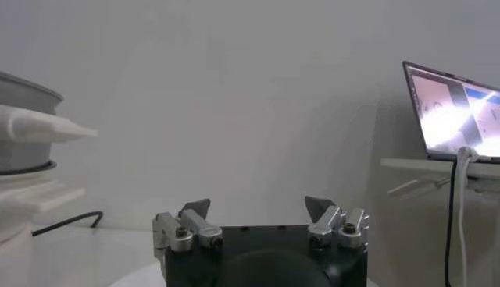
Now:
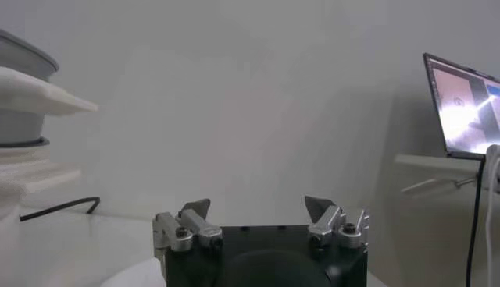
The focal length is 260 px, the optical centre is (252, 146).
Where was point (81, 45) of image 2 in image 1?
[81, 71]
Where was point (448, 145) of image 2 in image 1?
[429, 147]
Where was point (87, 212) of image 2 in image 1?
[91, 226]
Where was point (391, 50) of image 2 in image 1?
[373, 59]
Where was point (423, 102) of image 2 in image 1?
[406, 105]
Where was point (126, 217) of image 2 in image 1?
[128, 228]
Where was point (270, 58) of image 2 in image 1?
[258, 73]
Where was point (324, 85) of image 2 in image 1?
[311, 95]
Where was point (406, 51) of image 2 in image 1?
[388, 59]
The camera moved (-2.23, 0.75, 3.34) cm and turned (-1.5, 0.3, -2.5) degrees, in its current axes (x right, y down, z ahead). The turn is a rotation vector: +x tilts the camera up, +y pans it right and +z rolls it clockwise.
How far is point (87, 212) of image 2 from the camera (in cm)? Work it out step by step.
Match in image 1: (91, 226)
Lens distortion: small
Corrected for the turn = (91, 226) rotated by (1.5, -0.3, 2.5) degrees = (87, 212)
Shift in x = 87 − 87 = 0 px, too small to triangulate
Depth by eye ≈ 48.5 cm
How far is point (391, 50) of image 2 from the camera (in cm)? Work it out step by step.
Match in image 1: (373, 59)
Lens distortion: small
Corrected for the turn = (373, 59) rotated by (1.5, -0.3, 2.5) degrees = (376, 57)
Shift in x = 376 − 391 = -15 px
Pixels from centre = 376 − 252 = 124 px
Depth = (focal length × move right − pixels from centre × move ahead) / shift = (260 × (-2.23) − 124 × 3.34) / (-15) = (-579.8 − 414.16) / (-15) = -993.96 / (-15) = 66.3 cm
